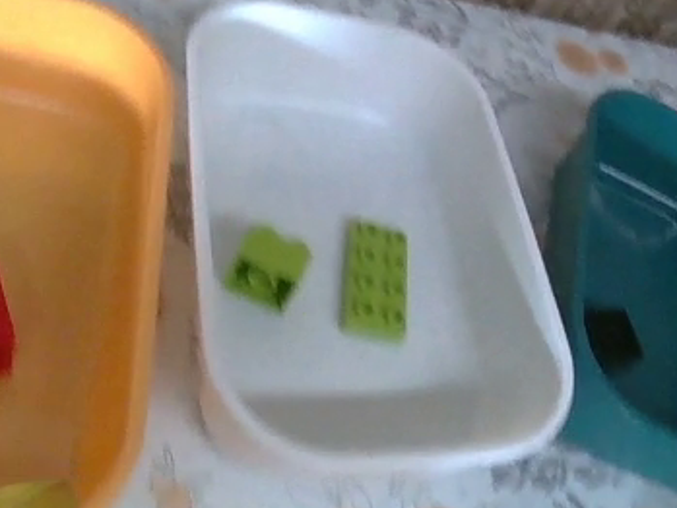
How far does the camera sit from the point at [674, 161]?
Approx. 50 cm

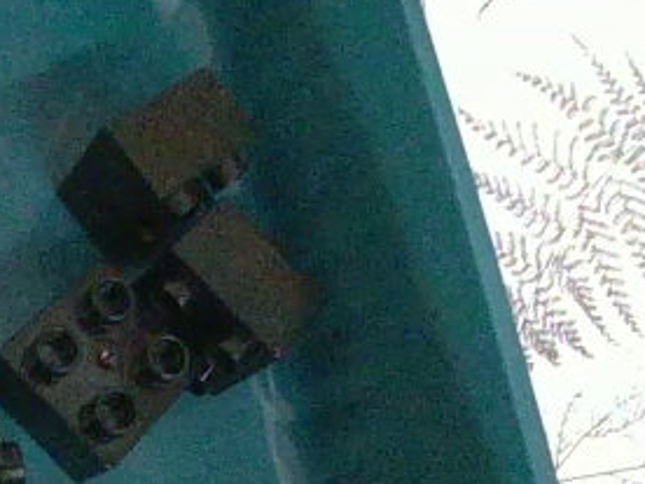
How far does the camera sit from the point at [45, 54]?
Approx. 22 cm

